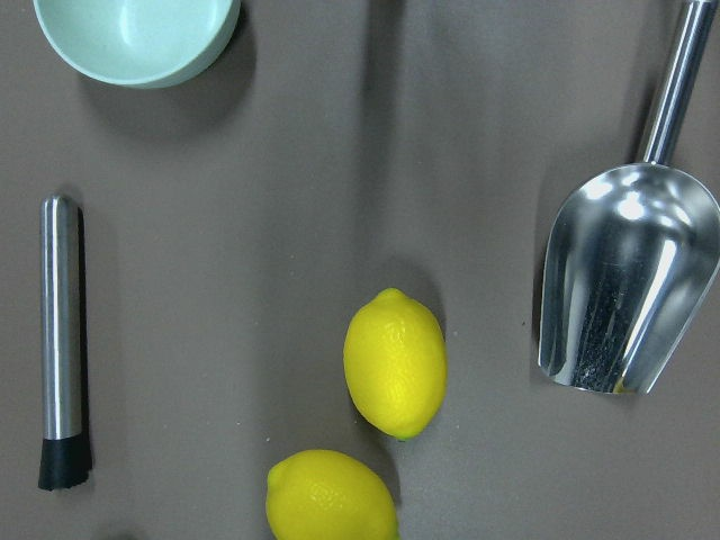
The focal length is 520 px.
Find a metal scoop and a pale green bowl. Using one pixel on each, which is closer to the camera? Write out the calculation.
Metal scoop: at (633, 255), depth ~ 31.3 cm
Pale green bowl: at (138, 44), depth ~ 37.2 cm
Compare the depths: 31.3 < 37.2
Answer: metal scoop
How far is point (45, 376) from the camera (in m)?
0.368
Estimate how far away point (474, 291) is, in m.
0.354
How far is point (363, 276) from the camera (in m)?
0.363
